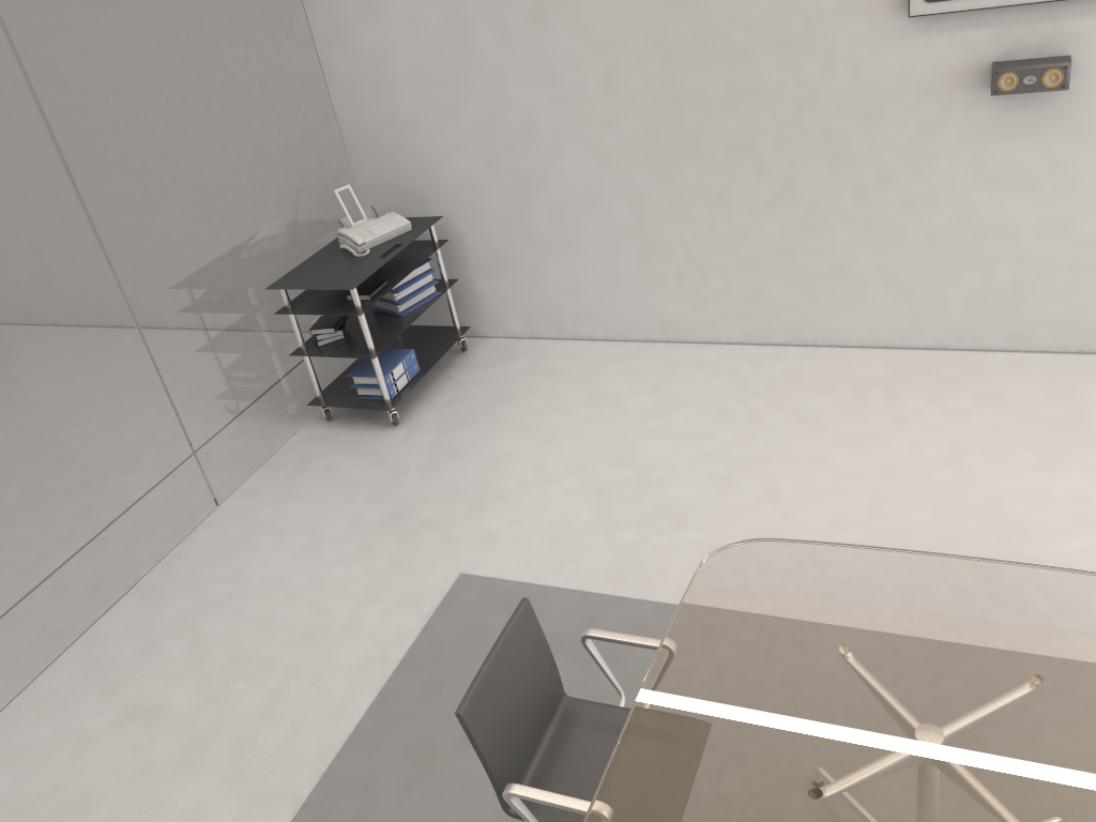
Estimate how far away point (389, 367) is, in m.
5.31
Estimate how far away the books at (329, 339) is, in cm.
531.0
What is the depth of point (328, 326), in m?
5.25
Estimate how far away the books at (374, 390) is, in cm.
538.7
